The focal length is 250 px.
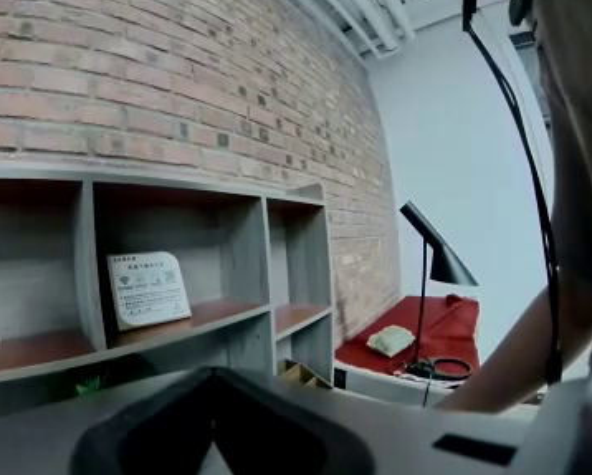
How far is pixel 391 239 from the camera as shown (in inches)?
71.82

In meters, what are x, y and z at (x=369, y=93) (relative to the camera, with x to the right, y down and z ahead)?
(0.642, -1.127, 1.934)

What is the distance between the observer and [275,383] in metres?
0.094

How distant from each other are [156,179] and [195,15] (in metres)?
0.639

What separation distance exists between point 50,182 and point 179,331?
0.852 feet

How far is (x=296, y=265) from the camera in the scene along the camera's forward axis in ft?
2.437

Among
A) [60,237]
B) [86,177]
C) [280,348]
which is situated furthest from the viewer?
[280,348]

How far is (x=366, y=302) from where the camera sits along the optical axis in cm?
133.4

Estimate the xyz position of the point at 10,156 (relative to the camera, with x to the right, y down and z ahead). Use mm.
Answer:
(-420, -138, 207)

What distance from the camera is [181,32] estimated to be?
505mm

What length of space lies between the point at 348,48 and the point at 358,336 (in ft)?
6.470

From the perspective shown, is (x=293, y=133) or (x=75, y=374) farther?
(x=293, y=133)

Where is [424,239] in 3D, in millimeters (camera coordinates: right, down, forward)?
(403, 4, 801)

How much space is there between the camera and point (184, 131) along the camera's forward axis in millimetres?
495

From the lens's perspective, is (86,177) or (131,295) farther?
(131,295)

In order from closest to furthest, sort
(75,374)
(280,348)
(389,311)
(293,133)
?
(75,374) → (280,348) → (293,133) → (389,311)

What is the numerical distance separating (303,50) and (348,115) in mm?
440

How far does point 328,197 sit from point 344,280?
0.359m

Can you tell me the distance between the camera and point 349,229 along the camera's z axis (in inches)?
46.95

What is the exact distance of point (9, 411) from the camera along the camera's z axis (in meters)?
0.154

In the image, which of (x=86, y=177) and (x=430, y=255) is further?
(x=430, y=255)

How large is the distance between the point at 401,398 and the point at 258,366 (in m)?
0.530

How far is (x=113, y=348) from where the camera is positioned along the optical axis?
0.223m
